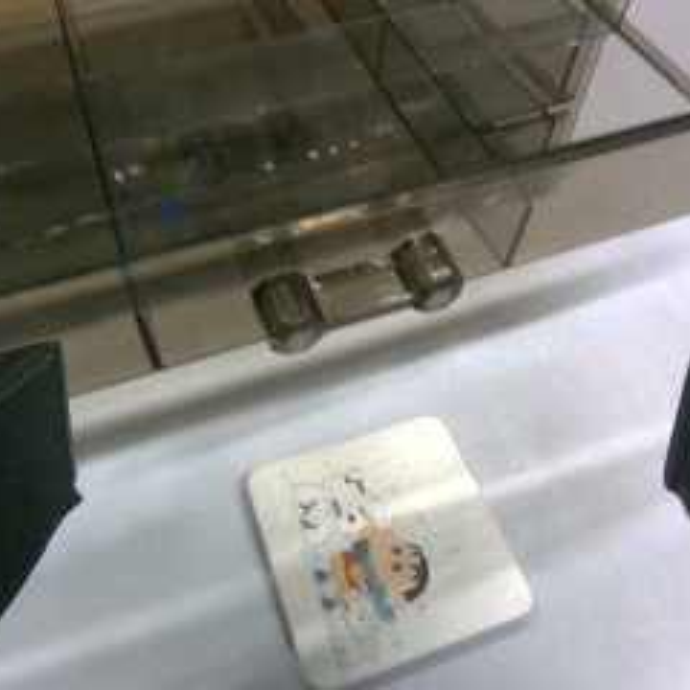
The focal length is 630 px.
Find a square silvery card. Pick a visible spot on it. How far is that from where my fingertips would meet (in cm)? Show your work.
Where the fingertips would meet: at (363, 387), depth ≈ 11.4 cm
Square silvery card: at (398, 573), depth ≈ 15.1 cm
Ahead = object depth − fingertip depth = 15.1 − 11.4 = 3.7 cm
Right of the fingertips ≈ 1.2 cm
Down from the fingertips ≈ 4.8 cm
Total distance = √(ahead² + right² + down²) = √(3.7² + 1.2² + 4.8²) = 6.2 cm
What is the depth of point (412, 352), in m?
0.196
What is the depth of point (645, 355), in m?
0.193
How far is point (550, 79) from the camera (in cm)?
19.5
